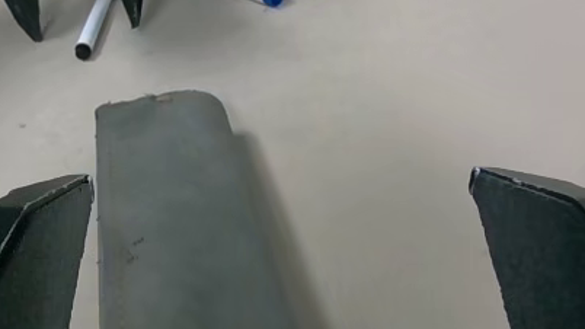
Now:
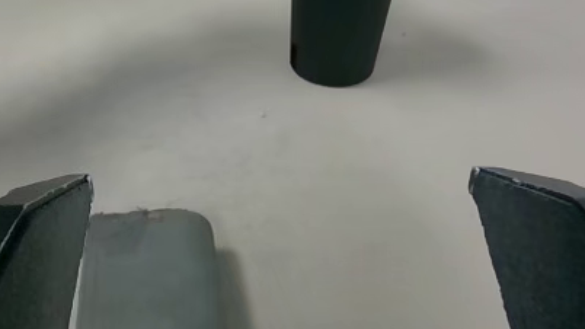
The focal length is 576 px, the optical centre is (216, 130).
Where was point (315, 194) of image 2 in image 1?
[327, 77]
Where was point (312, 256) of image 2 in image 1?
[331, 134]
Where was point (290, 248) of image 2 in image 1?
[307, 129]
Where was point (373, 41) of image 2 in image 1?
out of view
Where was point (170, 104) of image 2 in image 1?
[167, 17]
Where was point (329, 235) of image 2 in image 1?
[347, 112]
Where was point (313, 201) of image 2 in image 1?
[326, 84]
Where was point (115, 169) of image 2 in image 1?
[118, 84]
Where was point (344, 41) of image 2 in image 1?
out of view
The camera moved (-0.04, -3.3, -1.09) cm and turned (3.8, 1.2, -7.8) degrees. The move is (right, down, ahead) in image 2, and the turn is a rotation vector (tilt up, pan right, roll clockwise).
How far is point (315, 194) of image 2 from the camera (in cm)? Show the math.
Same point in image 1: (327, 77)
Lens distortion: small
Corrected for the turn = (327, 77) rotated by (-3.8, -1.2, 7.8) degrees = (318, 130)
Disparity in y = 130 - 194 = -64 px
Pixels from centre = 130 - 130 = 0 px
Depth = (focal length * move down - pixels from centre * move ahead) / disparity = (576 * (-3.3) - 0 * (-1.09)) / (-64) = (-1900.8 - 0) / (-64) = -1900.8 / (-64) = 29.7 cm
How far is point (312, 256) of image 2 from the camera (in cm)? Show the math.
Same point in image 1: (331, 134)
Lens distortion: small
Corrected for the turn = (331, 134) rotated by (-3.8, -1.2, 7.8) degrees = (315, 187)
Disparity in y = 187 - 256 = -69 px
Pixels from centre = 187 - 130 = 57 px
Depth = (focal length * move down - pixels from centre * move ahead) / disparity = (576 * (-3.3) - 57 * (-1.09)) / (-69) = (-1900.8 - (-62.13)) / (-69) = -1838.67 / (-69) = 26.6 cm
